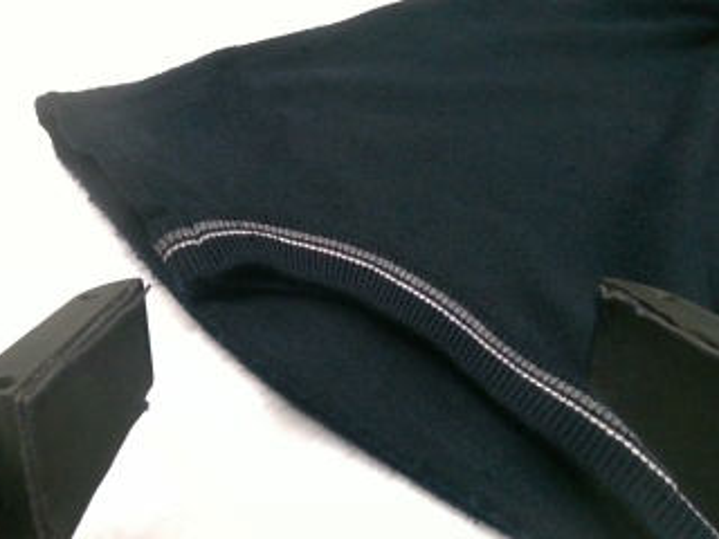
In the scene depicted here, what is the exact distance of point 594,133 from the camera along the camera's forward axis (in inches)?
11.09

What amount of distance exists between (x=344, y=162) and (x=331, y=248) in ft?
0.194

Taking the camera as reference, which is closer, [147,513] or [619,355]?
[619,355]

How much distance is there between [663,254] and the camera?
22.4cm

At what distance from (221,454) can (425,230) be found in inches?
4.68

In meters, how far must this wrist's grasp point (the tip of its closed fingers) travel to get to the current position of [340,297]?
0.061

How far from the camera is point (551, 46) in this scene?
334mm

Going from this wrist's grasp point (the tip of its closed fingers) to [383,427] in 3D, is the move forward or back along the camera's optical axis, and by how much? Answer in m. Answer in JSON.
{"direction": "forward", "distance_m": 0.035}

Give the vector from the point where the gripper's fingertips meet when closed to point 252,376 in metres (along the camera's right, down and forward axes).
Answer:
(-0.033, 0.027, 0.036)

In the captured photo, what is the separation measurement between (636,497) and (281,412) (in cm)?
9.8

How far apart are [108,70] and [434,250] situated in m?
0.185

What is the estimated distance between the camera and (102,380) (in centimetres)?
7.5

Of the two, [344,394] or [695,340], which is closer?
[695,340]

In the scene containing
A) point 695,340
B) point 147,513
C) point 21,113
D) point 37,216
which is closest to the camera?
point 695,340

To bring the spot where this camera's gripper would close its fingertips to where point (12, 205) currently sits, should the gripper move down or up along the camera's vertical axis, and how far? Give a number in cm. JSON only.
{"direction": "up", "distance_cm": 3.0}

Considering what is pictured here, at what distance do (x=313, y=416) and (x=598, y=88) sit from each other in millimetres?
280

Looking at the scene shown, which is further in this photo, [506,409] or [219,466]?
[506,409]

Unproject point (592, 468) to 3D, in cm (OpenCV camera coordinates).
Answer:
(6.6, 5.7, 14.6)

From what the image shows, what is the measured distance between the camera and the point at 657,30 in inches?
14.52

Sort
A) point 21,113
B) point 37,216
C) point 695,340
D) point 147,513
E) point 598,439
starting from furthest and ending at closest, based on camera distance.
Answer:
point 21,113 > point 37,216 > point 598,439 > point 147,513 > point 695,340

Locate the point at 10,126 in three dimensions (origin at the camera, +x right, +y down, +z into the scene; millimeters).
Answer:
(-150, -62, 194)

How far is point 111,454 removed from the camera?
0.258ft

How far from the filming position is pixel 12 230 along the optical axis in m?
0.163

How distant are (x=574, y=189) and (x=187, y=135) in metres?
0.183

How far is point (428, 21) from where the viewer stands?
1.042 ft

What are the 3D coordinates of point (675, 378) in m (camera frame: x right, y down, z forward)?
(0.049, 0.017, 0.080)

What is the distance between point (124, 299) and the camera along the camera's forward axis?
8.4cm
